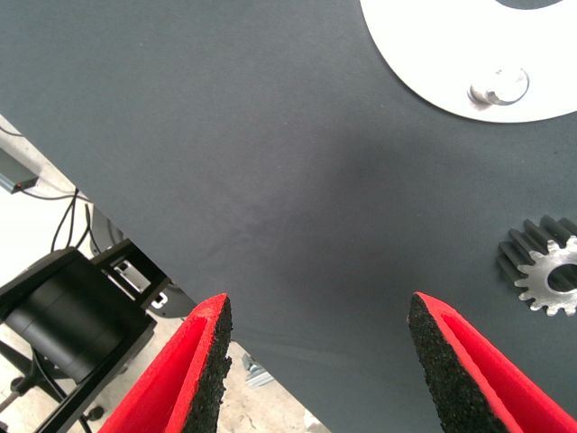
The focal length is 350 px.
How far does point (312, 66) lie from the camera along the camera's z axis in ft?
0.535

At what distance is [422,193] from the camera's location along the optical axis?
177mm

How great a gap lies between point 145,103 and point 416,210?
0.155m

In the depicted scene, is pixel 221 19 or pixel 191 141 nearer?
pixel 221 19

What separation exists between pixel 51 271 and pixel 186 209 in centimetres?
35.5

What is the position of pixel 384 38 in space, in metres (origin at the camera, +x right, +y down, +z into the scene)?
(0.040, -0.079, 0.147)

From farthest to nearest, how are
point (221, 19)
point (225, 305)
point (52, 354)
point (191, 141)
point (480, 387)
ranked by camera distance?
point (52, 354)
point (191, 141)
point (221, 19)
point (225, 305)
point (480, 387)

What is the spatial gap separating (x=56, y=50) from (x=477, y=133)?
0.220 metres

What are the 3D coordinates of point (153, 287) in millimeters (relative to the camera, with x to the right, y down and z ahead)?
(-251, 118, 634)

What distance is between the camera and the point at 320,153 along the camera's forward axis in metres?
0.179

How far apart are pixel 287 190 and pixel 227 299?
0.343 ft

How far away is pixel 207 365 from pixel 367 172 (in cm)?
13.2

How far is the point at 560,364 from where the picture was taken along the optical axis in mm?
200

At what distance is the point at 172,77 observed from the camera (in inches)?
7.00

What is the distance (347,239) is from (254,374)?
136.0 centimetres

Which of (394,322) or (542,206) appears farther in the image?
(394,322)

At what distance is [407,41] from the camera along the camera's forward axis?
0.146m

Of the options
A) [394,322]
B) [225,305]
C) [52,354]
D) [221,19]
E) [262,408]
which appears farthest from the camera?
[262,408]

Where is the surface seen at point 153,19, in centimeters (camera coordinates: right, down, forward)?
(-6.7, -10.0, 16.9)

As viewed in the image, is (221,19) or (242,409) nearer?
(221,19)

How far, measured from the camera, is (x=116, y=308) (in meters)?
0.478

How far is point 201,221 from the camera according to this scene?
0.207m

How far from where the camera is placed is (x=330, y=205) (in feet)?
0.619
